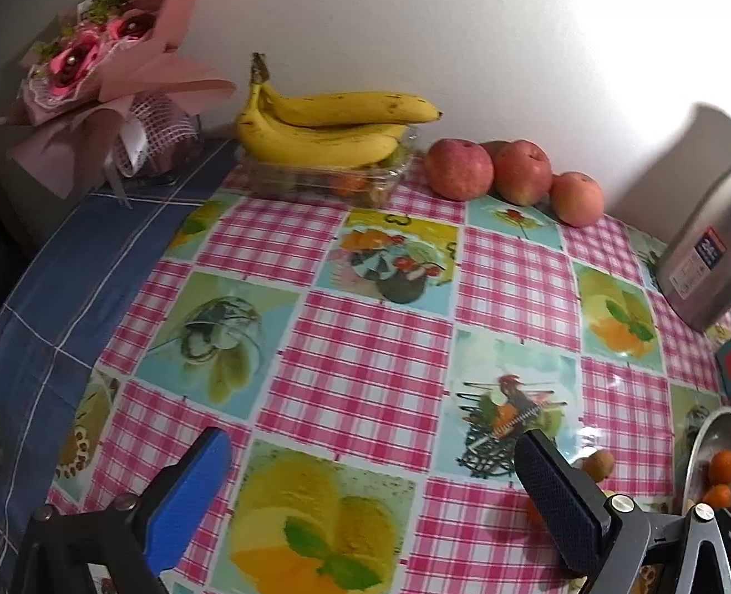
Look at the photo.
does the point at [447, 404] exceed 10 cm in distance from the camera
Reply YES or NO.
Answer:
YES.
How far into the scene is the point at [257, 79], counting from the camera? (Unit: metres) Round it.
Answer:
It's roughly 0.30 m from the lens.
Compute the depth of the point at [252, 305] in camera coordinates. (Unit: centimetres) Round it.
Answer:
Somewhere near 28 cm.
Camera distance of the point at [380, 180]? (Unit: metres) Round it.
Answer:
About 0.33 m from the camera.
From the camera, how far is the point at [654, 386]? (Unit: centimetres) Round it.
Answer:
Close to 24 cm.
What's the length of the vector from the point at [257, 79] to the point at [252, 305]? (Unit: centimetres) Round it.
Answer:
About 25 cm, straight-line.
